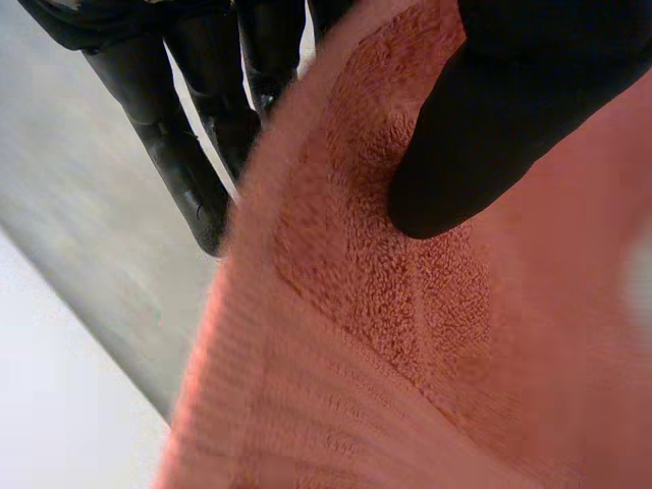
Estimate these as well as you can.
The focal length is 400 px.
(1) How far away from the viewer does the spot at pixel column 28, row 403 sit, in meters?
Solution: 0.521 m.
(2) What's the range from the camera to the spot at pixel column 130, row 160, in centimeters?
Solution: 65.1 cm.
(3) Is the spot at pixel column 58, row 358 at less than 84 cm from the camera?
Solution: Yes.
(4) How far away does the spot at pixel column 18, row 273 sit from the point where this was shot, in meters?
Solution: 0.598 m.
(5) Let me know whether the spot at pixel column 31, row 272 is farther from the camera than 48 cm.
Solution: Yes.
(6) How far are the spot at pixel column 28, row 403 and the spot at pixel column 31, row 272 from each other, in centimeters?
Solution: 19.9 cm.
